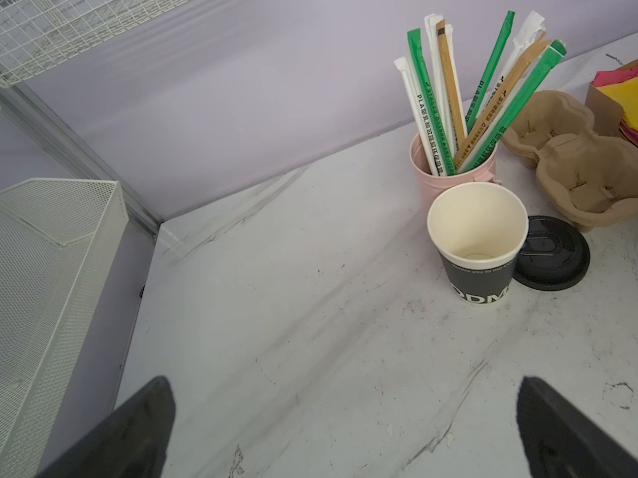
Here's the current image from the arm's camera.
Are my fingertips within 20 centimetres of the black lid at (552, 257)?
No

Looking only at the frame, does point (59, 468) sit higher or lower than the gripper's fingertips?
Lower

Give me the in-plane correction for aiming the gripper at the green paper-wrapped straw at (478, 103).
Right: 14.6 centimetres, up: 1.1 centimetres

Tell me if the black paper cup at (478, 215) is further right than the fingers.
Yes

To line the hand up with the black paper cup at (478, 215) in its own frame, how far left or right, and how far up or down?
Right: 13.7 centimetres, down: 8.1 centimetres

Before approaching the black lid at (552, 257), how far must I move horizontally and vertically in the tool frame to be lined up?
Right: 22.4 centimetres, down: 12.7 centimetres

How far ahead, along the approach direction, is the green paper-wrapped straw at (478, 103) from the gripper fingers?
Approx. 31.8 centimetres

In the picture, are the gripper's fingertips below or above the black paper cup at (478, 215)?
Below

